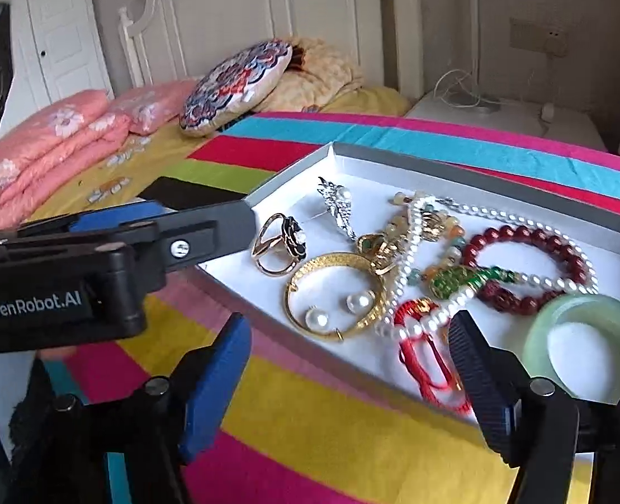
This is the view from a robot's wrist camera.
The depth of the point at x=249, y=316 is 189 millimeters.
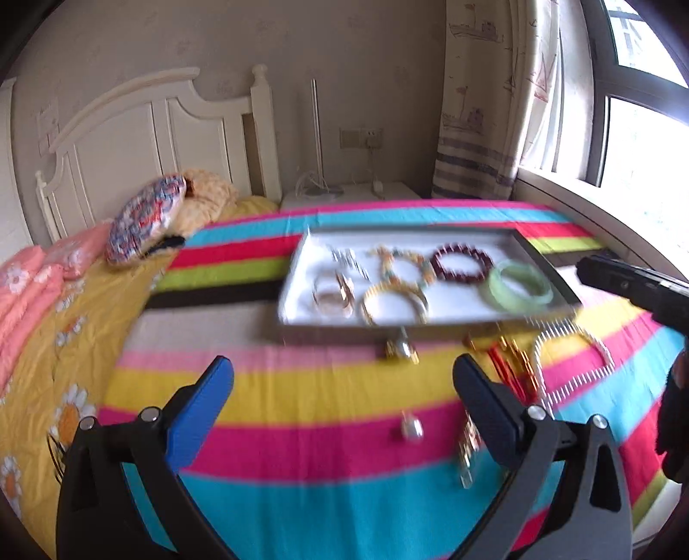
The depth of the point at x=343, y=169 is 1049 millimeters.
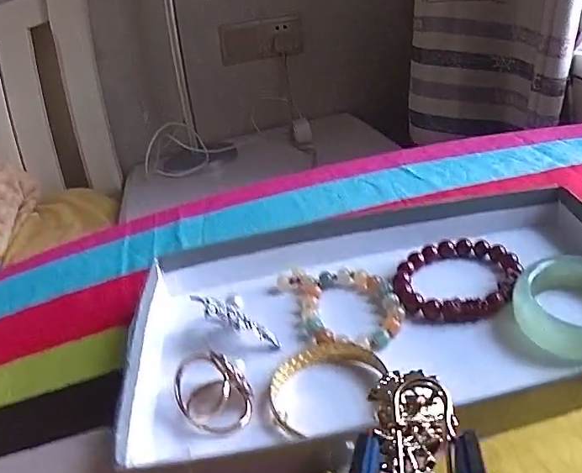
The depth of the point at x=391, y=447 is 118 millimeters.
